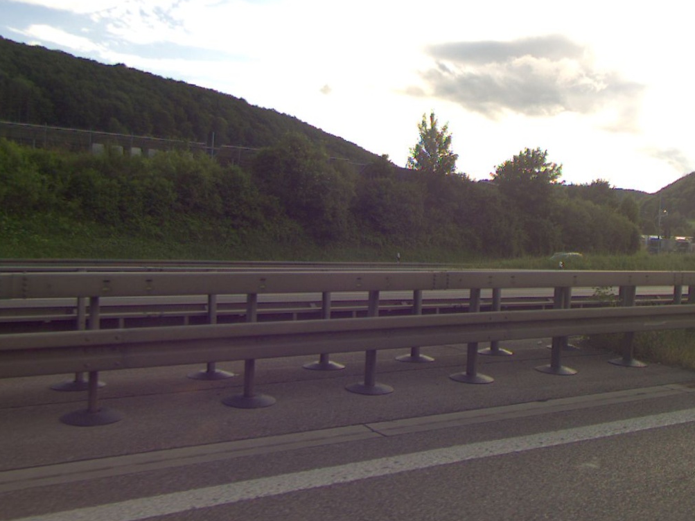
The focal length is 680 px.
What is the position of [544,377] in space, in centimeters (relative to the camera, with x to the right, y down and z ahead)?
(222, 126, 756)

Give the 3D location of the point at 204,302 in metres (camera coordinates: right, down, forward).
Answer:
(-1.56, 0.44, 7.55)

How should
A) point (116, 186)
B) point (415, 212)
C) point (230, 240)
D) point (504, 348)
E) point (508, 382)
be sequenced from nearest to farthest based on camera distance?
point (508, 382) < point (504, 348) < point (116, 186) < point (230, 240) < point (415, 212)

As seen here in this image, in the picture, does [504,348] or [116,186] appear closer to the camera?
[504,348]

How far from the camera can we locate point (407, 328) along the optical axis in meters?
6.79

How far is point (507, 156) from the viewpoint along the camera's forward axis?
58883mm

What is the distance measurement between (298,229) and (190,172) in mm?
7617

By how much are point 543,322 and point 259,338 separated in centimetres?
340

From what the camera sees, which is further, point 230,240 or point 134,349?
point 230,240

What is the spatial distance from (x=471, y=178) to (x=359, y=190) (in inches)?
485

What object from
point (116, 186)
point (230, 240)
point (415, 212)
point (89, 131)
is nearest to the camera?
point (116, 186)

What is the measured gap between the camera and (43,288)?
17.5 ft

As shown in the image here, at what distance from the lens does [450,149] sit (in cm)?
5525

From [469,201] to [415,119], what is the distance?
766 centimetres

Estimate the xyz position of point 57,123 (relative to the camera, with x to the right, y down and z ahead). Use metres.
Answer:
(-17.99, -8.23, 43.26)

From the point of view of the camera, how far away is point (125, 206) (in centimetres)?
3837

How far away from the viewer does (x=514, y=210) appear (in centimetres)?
5591

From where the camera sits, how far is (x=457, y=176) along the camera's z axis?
55975mm

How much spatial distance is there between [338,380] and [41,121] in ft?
136

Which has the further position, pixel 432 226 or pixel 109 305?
pixel 432 226

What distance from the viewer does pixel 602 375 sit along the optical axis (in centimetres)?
791

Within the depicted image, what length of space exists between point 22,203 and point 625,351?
113 ft

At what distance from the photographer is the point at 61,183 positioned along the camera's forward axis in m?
37.6
